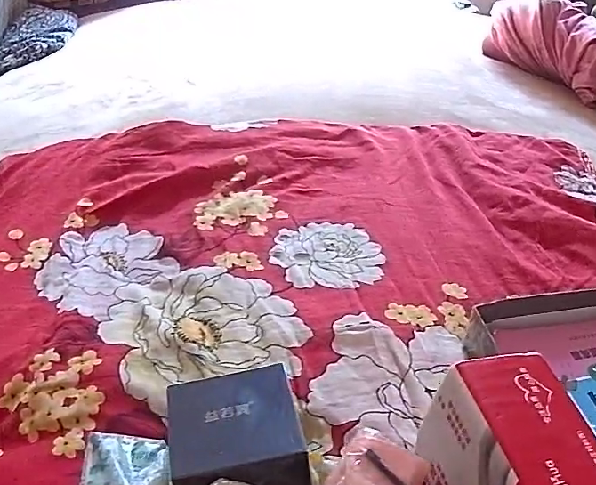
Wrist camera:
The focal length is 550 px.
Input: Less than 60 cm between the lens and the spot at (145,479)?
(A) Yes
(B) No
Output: A
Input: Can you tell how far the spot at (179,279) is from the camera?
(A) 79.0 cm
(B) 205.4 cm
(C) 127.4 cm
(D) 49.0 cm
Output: D
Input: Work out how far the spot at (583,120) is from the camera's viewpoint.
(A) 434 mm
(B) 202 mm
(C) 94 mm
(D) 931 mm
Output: D
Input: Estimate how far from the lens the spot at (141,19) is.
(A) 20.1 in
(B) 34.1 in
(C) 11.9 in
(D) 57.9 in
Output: D
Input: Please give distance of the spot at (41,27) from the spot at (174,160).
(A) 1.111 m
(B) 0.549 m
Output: A
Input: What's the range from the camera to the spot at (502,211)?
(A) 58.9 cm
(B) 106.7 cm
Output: A
